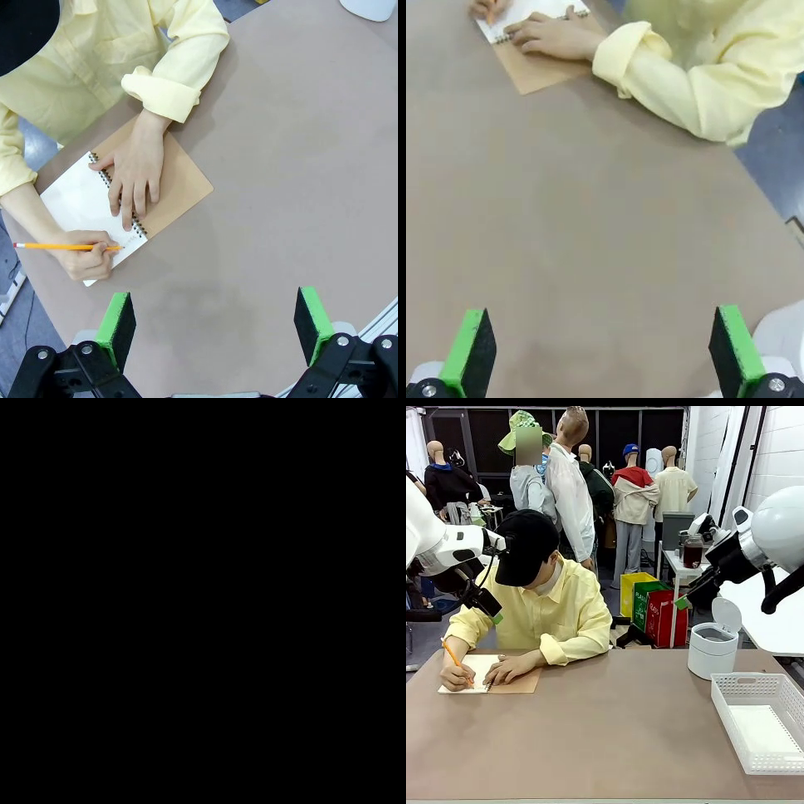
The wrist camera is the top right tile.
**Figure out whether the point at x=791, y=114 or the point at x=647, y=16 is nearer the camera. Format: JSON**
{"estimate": "point at x=647, y=16"}

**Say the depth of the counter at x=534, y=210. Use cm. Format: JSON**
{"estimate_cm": 53.3}

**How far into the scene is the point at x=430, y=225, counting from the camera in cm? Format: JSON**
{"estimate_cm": 50.4}

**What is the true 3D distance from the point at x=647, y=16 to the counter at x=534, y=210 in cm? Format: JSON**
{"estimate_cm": 53.8}

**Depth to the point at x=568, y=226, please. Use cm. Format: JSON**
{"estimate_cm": 53.1}

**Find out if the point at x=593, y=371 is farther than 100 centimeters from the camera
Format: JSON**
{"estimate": false}

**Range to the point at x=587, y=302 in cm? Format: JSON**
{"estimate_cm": 49.1}

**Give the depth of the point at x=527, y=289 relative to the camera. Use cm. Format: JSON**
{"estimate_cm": 48.7}

